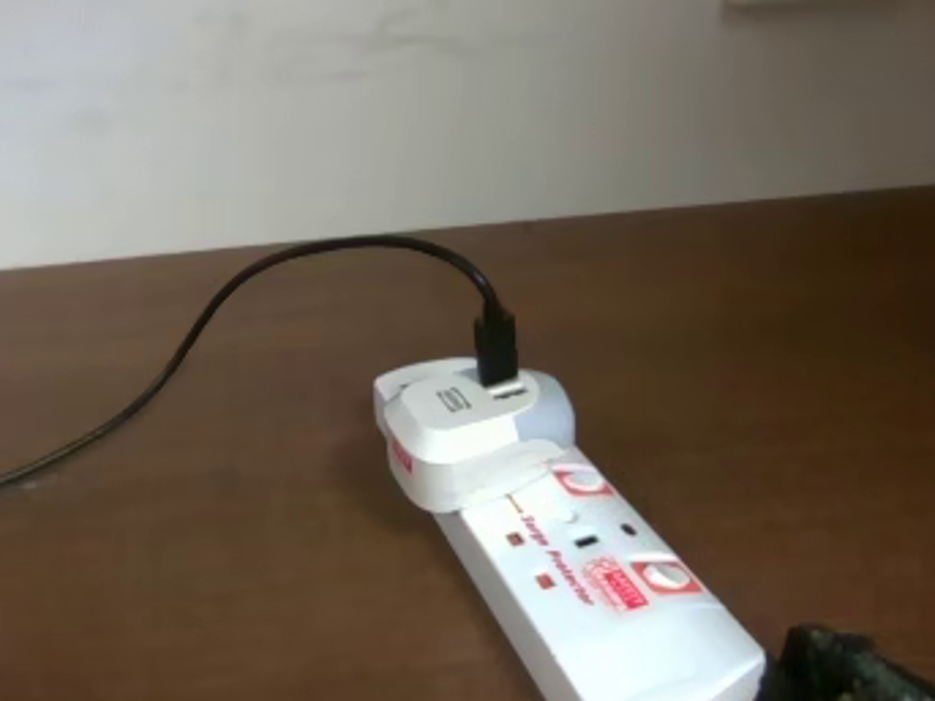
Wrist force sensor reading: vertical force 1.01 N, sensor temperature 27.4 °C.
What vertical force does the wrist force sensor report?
1.01 N
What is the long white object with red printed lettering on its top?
A power strip
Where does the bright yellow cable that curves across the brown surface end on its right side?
The cable is black rather than yellow, and its right end is plugged into a white adapter.
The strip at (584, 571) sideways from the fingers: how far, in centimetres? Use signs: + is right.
+7.5
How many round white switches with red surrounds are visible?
Two round white switches with red surrounds are visible.
